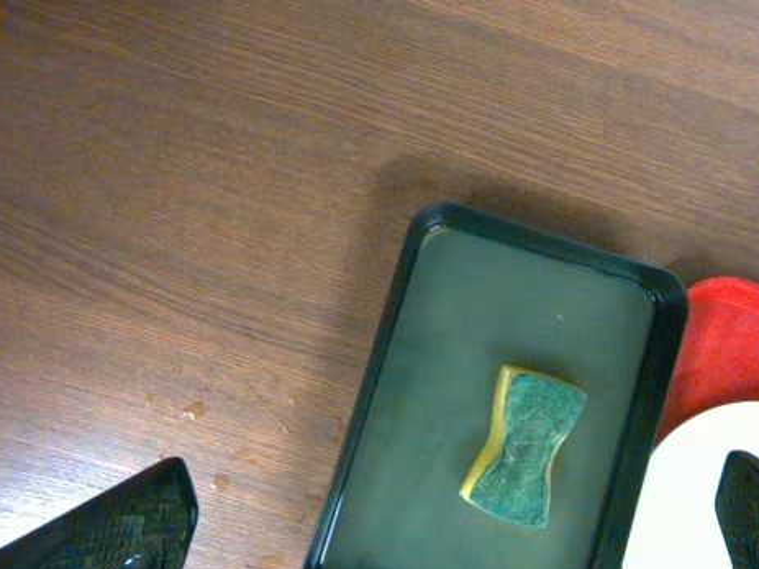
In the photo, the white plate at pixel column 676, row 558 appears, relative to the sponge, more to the right.
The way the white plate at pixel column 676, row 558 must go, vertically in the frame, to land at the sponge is up.
